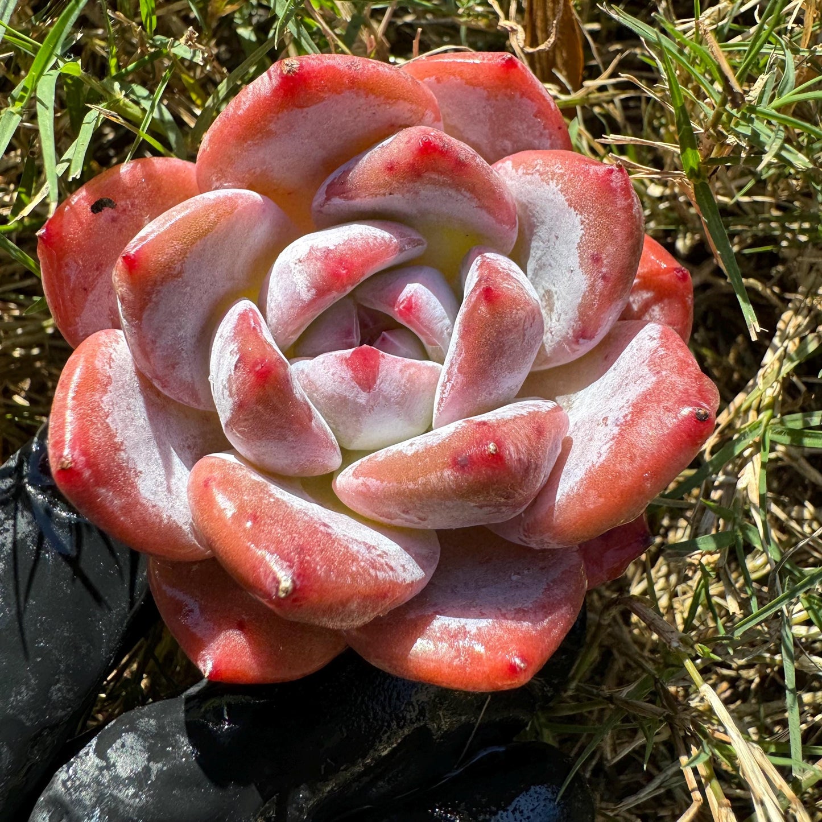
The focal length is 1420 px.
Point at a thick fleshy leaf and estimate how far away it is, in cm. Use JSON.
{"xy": [304, 548], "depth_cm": 14.7}
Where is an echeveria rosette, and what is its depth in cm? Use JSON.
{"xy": [374, 374], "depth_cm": 15.4}
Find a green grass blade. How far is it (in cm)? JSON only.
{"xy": [707, 195], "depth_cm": 19.2}
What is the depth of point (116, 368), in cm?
16.0
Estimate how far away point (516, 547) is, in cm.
16.6
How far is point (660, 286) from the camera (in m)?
0.172
